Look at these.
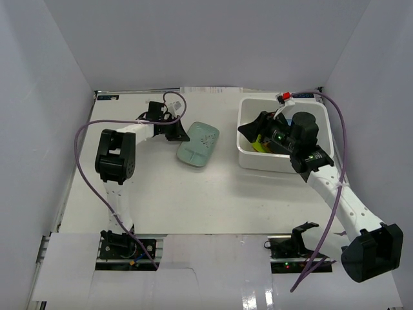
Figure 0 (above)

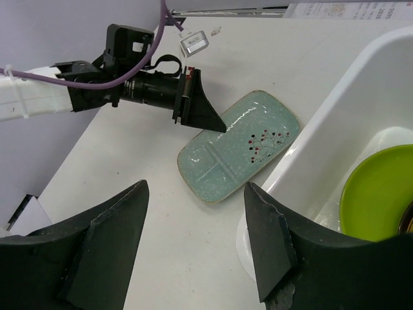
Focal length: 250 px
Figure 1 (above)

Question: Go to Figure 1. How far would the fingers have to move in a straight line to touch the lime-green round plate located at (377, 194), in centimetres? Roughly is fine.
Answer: Approximately 22 centimetres

